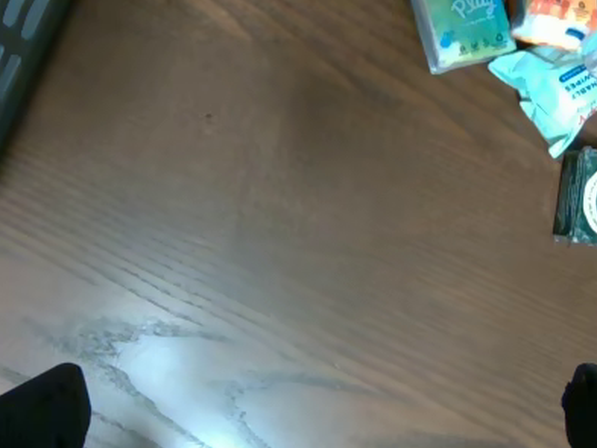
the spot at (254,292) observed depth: 32.1 centimeters
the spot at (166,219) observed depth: 31.6 centimeters
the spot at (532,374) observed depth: 33.7 centimeters
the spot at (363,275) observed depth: 32.6 centimeters
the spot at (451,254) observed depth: 33.0 centimeters
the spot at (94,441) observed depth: 31.8 centimeters
